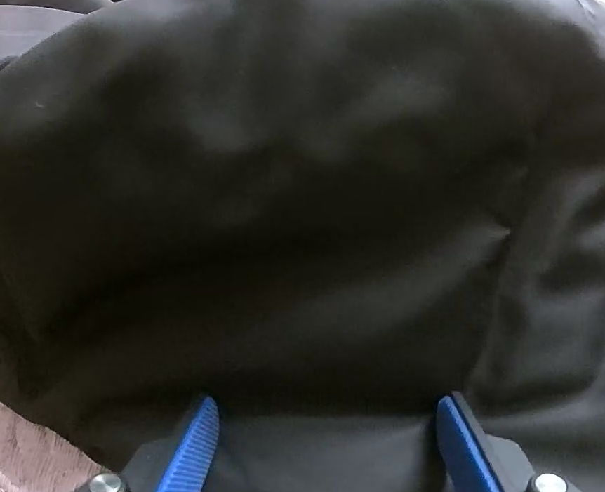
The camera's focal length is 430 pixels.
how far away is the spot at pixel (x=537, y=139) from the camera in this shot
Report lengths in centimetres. 10.3
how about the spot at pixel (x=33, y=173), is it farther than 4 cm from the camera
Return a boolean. true
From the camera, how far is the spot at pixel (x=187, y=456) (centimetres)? 8.7
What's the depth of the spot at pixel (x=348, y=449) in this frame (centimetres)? 10.6
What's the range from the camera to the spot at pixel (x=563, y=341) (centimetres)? 10.0
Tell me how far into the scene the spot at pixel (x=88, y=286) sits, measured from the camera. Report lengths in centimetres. 10.6
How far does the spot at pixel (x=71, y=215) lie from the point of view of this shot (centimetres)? 9.6
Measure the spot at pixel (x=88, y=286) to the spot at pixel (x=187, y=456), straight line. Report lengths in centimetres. 5.2
